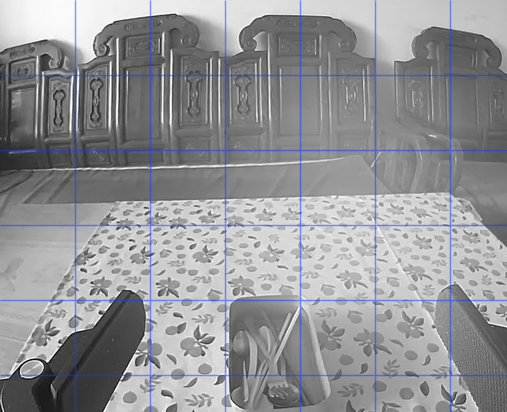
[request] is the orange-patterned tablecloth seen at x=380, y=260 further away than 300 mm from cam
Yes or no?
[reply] yes
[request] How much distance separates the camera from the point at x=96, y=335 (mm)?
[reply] 90 mm
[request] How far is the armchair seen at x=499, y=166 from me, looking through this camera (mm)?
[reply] 1445 mm
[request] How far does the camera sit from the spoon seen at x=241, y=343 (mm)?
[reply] 517 mm
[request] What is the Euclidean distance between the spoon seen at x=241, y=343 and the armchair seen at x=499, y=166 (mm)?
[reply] 1561 mm
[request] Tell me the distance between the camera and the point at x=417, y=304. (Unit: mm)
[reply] 586 mm
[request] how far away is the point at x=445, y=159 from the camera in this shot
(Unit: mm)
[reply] 1173 mm
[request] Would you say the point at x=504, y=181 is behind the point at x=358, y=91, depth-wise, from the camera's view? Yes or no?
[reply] no
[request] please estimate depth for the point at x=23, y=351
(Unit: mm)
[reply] 491 mm
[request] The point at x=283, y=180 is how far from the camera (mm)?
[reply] 1378 mm
